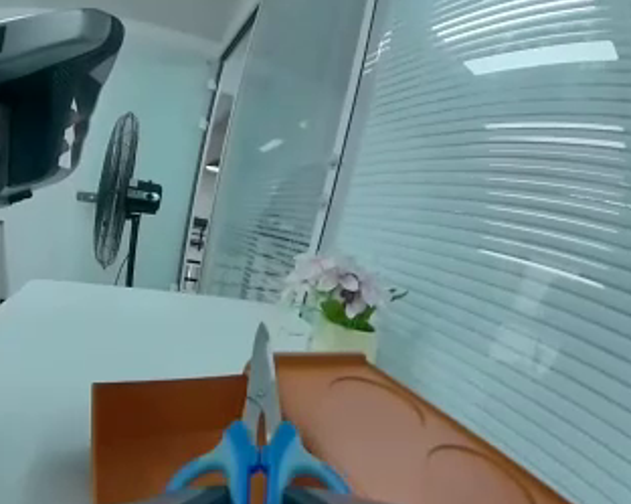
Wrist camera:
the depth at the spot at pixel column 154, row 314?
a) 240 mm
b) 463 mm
b) 463 mm
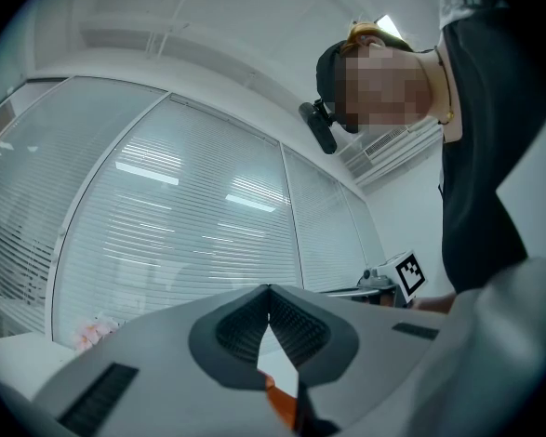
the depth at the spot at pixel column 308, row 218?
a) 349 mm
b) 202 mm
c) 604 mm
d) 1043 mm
d) 1043 mm
